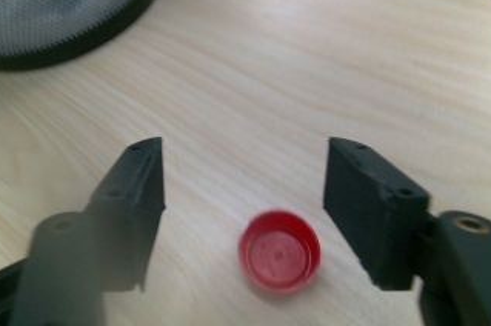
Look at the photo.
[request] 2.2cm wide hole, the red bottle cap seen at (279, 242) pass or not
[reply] no
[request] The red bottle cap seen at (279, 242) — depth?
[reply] 14.8cm
